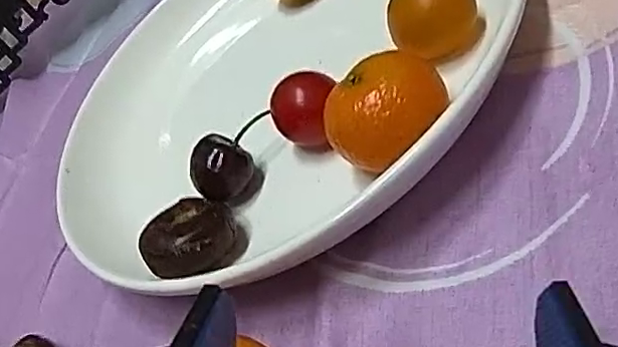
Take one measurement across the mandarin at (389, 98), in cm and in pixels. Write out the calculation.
Real span ≈ 4.4 cm
Endpoints: (338, 152), (426, 60)
Apparent span = sqrt((426 - 338)^2 + (152 - 60)^2) = 127 px
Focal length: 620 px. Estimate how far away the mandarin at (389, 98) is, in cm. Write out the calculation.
Depth = focal length * real span / apparent span = 620 * 4.4 / 127 = 21.5 cm
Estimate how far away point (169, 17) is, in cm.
36.6
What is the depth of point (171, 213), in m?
0.236
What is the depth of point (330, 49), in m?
0.304
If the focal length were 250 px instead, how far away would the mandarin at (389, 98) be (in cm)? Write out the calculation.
Depth = focal length * real span / apparent span = 250 * 4.4 / 127 = 8.7 cm
